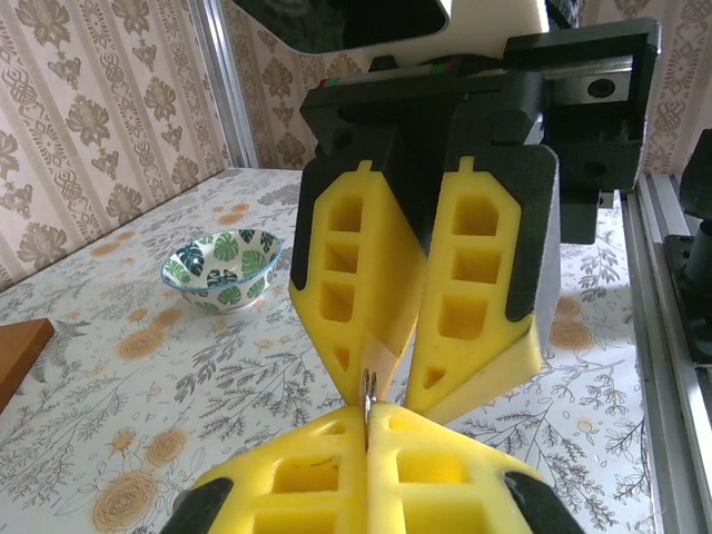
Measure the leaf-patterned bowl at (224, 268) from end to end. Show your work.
Real span ≈ 11.6 cm
Edge pixels: (161, 270), (272, 270)
Span in pixels = 272 − 161 = 111 px
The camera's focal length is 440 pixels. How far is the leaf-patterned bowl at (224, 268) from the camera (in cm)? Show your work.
Depth = focal length × real span ÷ span in pixels = 440 × 11.6 ÷ 111 = 46.0 cm
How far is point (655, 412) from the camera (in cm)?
30.3
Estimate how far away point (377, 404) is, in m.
0.088
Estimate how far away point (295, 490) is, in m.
0.074
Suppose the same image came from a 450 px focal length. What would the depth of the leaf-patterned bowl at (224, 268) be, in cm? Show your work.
Depth = focal length × real span ÷ span in pixels = 450 × 11.6 ÷ 111 = 47.0 cm
